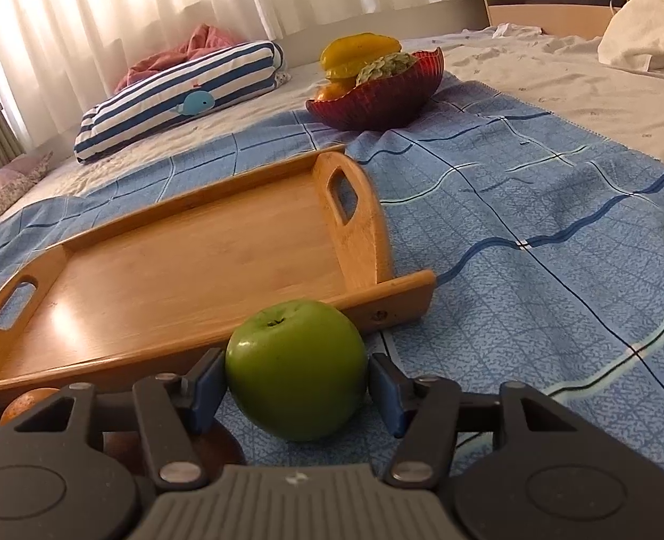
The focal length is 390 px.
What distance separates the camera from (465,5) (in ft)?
4.657

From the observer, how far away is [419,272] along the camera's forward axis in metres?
0.198

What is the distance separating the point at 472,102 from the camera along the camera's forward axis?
0.478 metres

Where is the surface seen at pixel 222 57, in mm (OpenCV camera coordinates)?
(-305, -611, 995)

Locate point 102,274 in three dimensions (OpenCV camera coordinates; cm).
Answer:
(-21.7, 0.5, 33.3)

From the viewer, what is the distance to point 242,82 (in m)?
1.005

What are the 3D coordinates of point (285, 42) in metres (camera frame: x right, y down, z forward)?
(-0.175, -0.932, 1.436)

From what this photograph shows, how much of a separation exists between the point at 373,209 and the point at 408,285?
6.8 cm

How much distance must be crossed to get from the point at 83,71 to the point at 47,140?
378mm

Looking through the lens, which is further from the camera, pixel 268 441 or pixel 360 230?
pixel 360 230

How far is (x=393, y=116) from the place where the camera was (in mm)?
492

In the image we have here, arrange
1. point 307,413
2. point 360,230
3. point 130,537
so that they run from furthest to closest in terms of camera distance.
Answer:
point 360,230 > point 307,413 > point 130,537

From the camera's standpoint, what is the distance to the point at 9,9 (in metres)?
1.030

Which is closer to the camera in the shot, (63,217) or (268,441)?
(268,441)

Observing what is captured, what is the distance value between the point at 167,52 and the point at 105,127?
47.1 cm

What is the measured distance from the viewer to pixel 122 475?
5.1 centimetres

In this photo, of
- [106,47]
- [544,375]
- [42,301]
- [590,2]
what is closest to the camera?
[544,375]

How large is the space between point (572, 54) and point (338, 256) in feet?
2.655

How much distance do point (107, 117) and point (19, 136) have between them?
85.9cm

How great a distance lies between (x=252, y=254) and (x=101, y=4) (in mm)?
1693

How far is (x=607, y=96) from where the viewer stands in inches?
16.08

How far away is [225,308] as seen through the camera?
0.810ft

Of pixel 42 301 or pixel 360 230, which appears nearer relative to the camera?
pixel 360 230
